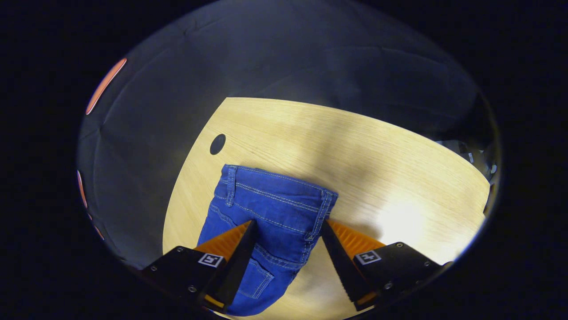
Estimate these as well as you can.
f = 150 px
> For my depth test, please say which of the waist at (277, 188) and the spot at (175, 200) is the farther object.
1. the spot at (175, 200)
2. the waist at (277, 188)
1. the spot at (175, 200)
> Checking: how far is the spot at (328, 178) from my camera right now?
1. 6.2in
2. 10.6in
1. 6.2in
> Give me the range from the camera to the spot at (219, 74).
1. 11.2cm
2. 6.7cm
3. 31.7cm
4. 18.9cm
3. 31.7cm
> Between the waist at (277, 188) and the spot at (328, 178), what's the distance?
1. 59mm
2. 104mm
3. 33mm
1. 59mm
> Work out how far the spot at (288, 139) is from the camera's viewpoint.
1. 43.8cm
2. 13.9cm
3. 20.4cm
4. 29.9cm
3. 20.4cm
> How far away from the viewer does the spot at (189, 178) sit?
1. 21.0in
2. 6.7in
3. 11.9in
3. 11.9in
